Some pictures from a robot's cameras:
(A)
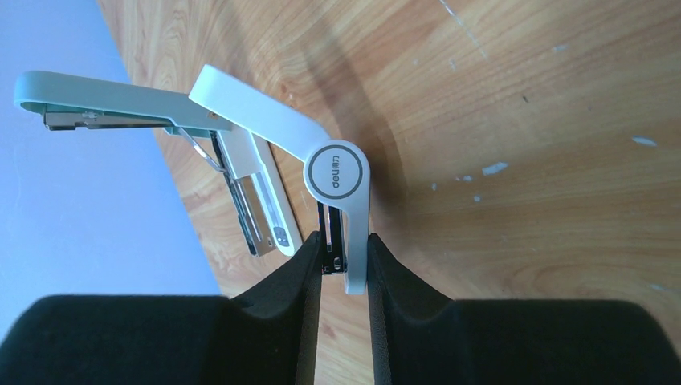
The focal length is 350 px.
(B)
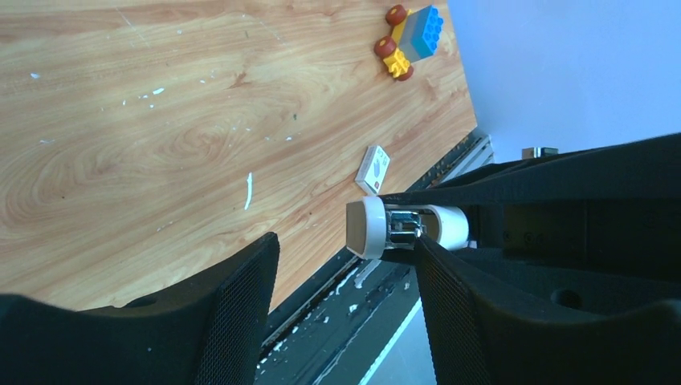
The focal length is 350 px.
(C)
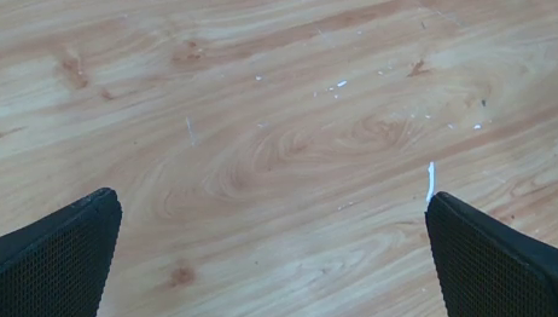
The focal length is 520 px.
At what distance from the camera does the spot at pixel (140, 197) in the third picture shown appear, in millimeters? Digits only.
365
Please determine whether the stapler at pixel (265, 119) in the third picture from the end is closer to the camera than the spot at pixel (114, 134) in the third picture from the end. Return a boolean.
true
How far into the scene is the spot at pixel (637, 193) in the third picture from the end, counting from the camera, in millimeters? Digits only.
82
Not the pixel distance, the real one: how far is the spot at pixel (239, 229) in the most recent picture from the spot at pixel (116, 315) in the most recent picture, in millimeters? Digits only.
99
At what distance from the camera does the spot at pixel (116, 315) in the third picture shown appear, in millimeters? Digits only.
340
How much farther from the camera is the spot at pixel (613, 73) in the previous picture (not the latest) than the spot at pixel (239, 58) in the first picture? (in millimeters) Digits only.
363
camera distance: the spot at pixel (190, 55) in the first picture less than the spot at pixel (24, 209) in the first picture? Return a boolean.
true
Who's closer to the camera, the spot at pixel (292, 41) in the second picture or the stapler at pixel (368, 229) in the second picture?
stapler at pixel (368, 229) in the second picture
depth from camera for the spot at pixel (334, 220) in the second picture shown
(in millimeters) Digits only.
393
